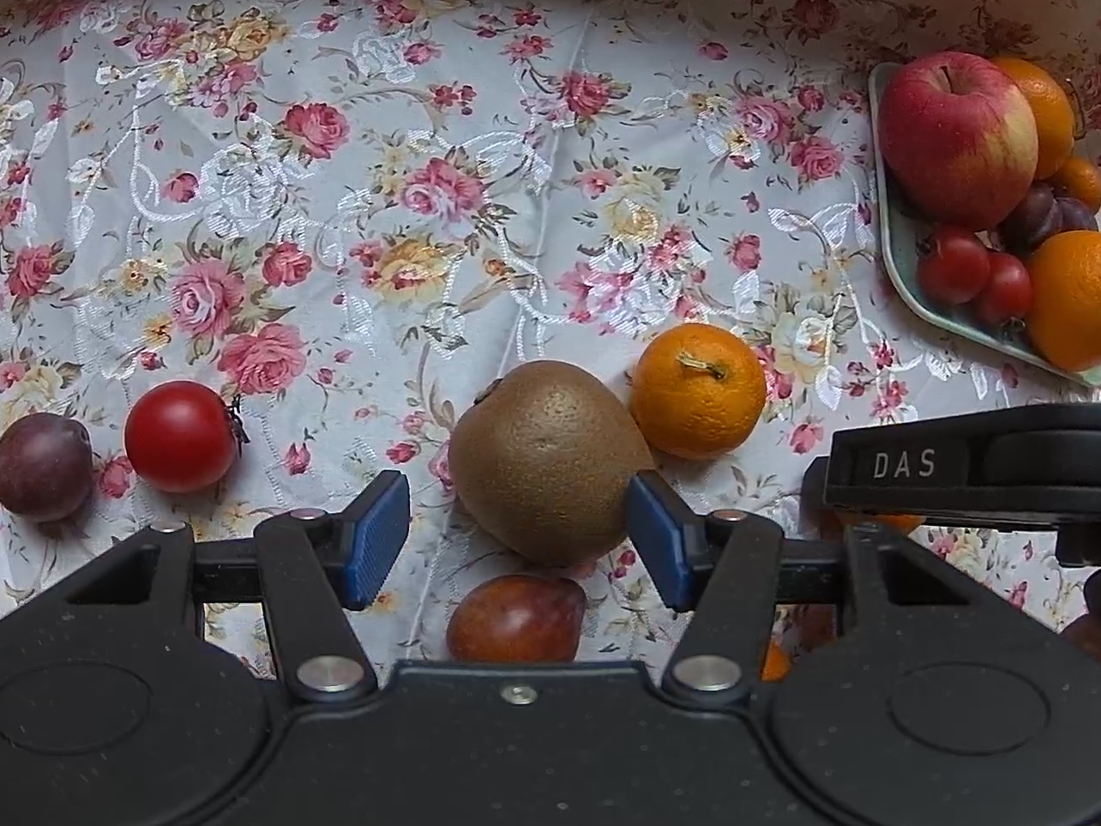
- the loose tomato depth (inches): 6
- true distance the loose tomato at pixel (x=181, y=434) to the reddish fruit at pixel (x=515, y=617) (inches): 4
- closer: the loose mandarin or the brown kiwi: brown kiwi
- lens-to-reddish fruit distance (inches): 6
